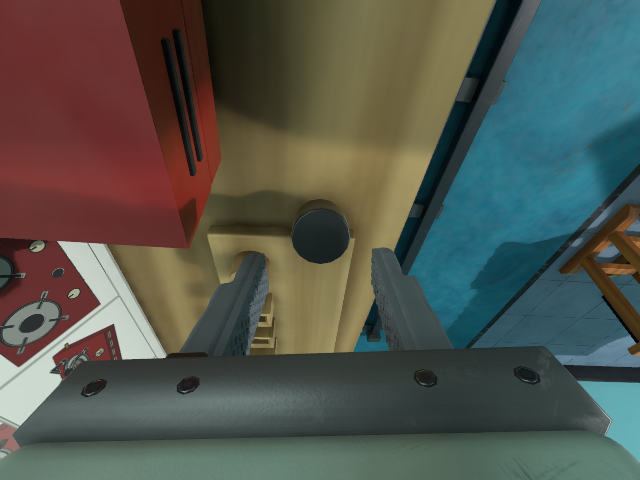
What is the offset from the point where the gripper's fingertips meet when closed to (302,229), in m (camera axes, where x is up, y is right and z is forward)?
(0.020, -0.009, 0.004)

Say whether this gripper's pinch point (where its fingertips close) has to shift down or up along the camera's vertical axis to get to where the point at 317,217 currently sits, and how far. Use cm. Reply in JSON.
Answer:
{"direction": "up", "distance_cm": 2.6}

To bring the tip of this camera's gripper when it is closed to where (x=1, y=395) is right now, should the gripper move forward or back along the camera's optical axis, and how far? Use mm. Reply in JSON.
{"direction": "forward", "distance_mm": 20}

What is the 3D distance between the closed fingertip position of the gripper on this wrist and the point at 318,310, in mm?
97

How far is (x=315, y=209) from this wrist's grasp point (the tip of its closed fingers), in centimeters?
3.0

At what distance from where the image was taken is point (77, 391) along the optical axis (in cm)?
6.8

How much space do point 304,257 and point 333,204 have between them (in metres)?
0.034

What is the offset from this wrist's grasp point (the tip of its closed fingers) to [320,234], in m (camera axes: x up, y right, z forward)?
(0.017, 0.001, 0.006)

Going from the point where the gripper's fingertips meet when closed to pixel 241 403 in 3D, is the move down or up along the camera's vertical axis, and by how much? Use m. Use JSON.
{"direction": "down", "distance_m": 0.018}

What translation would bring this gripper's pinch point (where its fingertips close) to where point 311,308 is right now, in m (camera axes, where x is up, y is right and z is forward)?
(-0.039, -0.006, 0.085)

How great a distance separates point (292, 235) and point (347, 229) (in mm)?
29

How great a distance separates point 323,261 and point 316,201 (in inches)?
1.34

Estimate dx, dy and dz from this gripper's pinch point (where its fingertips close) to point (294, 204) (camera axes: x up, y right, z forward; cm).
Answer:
(3.5, -1.4, 2.3)

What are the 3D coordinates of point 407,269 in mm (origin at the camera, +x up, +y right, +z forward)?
(-122, 362, 1314)

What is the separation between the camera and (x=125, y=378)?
0.071 m

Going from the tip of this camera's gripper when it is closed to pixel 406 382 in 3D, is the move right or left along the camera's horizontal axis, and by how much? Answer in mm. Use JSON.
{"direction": "right", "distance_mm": 18}

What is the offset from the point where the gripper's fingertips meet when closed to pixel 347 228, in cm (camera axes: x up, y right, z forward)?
(2.0, 1.5, 0.5)

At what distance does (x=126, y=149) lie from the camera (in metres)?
0.082

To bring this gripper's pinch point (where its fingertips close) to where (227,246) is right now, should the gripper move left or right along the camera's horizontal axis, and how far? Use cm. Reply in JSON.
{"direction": "left", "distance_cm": 5.7}

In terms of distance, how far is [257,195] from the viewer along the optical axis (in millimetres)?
181
